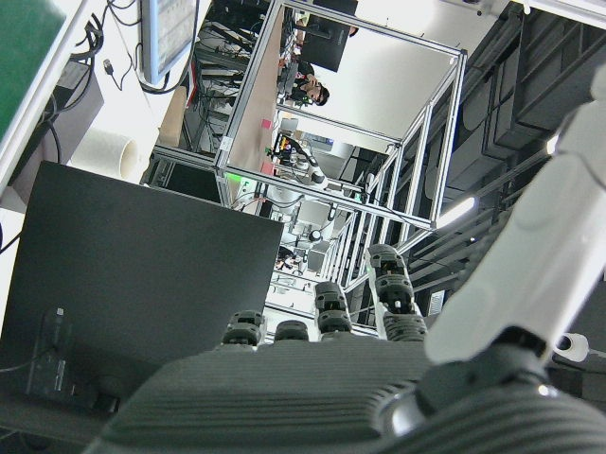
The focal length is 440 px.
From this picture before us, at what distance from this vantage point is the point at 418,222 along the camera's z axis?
2.298 m

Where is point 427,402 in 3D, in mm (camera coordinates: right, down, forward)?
(22, 31, 78)

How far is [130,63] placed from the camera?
2.977 feet

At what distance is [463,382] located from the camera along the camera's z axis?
75 millimetres

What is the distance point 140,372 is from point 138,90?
2.267ft

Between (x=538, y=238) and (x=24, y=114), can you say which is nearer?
(x=538, y=238)

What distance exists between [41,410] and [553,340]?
1.803ft

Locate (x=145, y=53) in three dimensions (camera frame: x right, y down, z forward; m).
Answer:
(-0.349, -0.389, 0.962)

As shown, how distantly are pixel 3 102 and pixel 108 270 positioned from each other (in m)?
0.373

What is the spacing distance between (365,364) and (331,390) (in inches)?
0.49

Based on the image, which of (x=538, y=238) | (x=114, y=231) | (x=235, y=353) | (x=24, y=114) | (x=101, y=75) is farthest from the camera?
(x=101, y=75)

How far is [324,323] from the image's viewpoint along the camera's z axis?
8.37 inches

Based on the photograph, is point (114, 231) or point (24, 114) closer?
point (24, 114)

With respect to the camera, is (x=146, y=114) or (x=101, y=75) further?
(x=146, y=114)

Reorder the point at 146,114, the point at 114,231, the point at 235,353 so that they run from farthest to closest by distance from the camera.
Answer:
the point at 146,114
the point at 114,231
the point at 235,353

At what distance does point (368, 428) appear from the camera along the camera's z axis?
79 millimetres

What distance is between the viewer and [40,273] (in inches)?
21.49

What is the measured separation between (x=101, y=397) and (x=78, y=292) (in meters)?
0.134

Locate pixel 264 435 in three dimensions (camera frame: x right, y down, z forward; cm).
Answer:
(-0.7, 3.7, 8.0)

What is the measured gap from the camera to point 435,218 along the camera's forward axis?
234.9cm

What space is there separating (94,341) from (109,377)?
0.049 m

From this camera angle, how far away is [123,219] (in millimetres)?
536

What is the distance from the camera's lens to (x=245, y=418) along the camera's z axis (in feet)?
0.270
